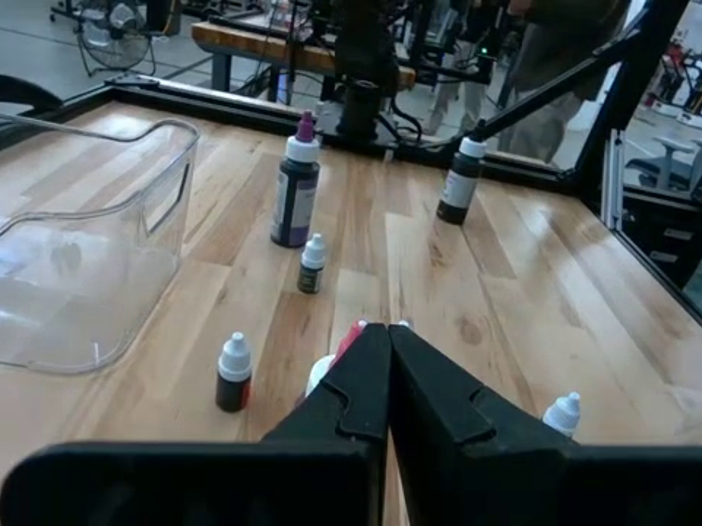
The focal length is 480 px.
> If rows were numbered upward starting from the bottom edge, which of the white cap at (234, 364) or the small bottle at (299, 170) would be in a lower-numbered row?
the white cap
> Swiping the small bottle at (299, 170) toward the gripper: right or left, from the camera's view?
right
